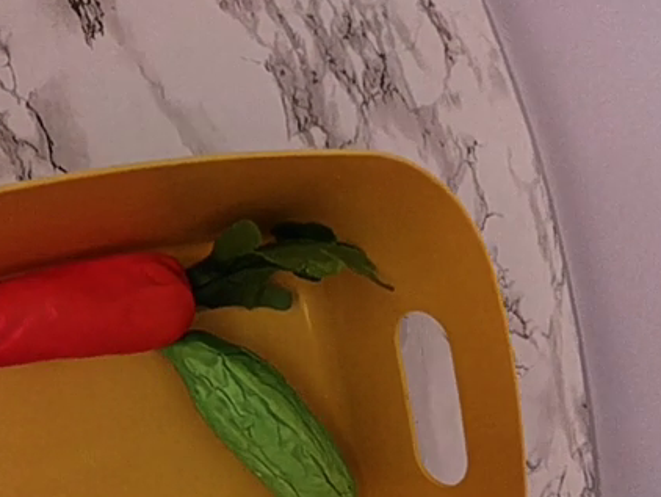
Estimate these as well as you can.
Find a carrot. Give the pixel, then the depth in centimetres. (x=5, y=317), 17.9 centimeters
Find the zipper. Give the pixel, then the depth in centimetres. no zipper in this image
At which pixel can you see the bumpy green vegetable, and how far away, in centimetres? (x=263, y=427), 22.3 centimeters
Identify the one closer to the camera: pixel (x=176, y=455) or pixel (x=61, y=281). pixel (x=61, y=281)
